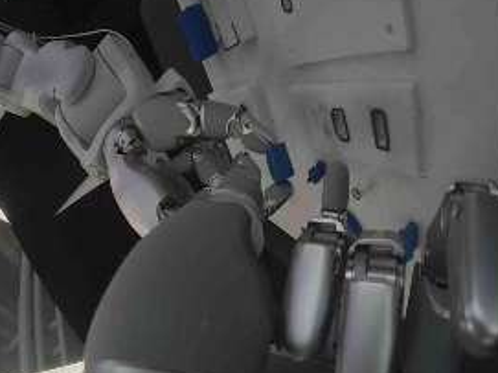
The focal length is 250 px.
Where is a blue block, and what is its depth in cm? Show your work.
Location: (195, 28)
Edge pixels: (188, 8), (206, 57)
Span in the image = sqrt((206 - 188)**2 + (57 - 8)**2) = 52 px
Physical span ~ 5.3 cm
Distance from the camera = focal length * physical span / span in the image = 250 * 5.3 / 52 = 25.5 cm
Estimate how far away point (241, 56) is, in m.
0.256
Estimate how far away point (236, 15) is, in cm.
20.0
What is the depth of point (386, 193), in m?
0.177
